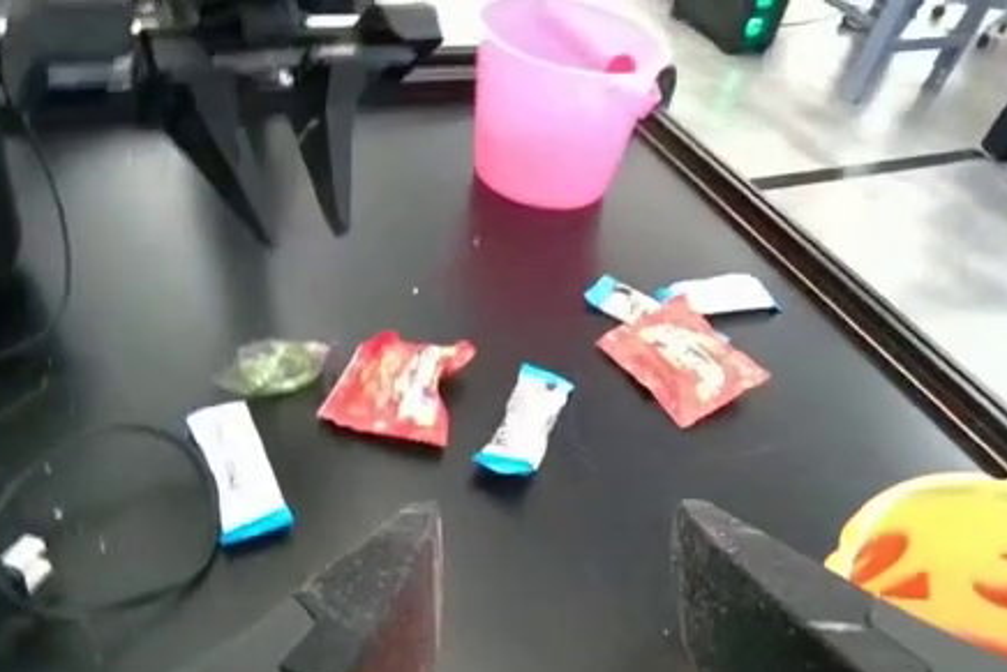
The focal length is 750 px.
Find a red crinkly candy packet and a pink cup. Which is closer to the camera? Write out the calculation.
Red crinkly candy packet: pixel (382, 402), depth ≈ 41.4 cm
Pink cup: pixel (571, 38), depth ≈ 61.6 cm
Comparison: 41.4 < 61.6
Answer: red crinkly candy packet
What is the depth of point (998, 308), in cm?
227.2
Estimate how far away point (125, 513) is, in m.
0.356
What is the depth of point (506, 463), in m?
0.394
